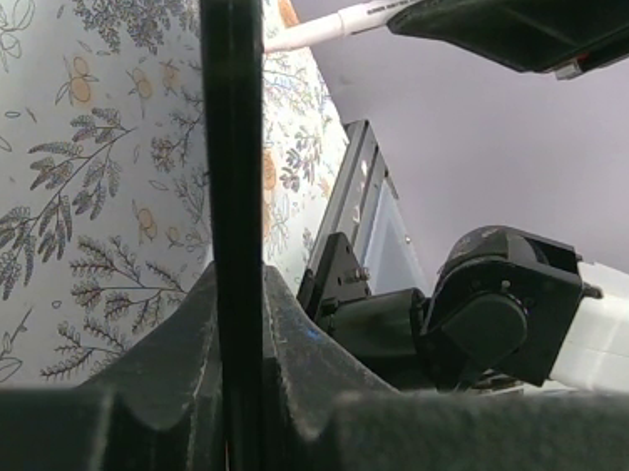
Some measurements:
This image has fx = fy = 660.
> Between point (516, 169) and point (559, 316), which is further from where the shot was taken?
point (516, 169)
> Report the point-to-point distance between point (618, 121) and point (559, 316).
approx. 346 millimetres
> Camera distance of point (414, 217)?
approx. 716 millimetres
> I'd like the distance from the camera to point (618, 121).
approx. 619 millimetres
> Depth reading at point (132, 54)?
approx. 295 millimetres
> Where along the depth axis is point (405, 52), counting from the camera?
approx. 607 millimetres
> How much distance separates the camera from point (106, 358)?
approx. 232 millimetres
